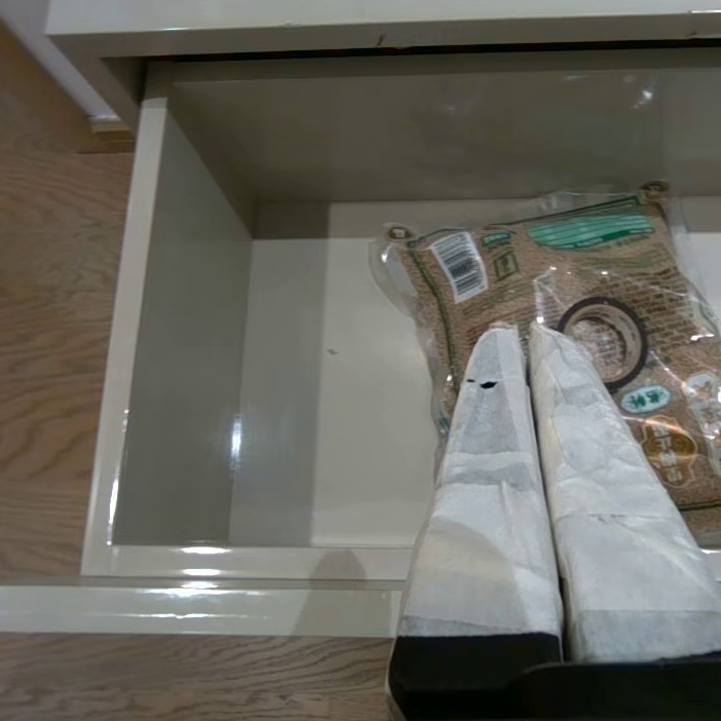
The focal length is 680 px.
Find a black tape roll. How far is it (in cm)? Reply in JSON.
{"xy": [598, 309], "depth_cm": 45.6}
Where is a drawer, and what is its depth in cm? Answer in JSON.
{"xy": [264, 458], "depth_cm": 49.5}
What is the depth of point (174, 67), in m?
0.385
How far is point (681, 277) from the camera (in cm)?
46.7
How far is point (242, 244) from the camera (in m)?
0.517
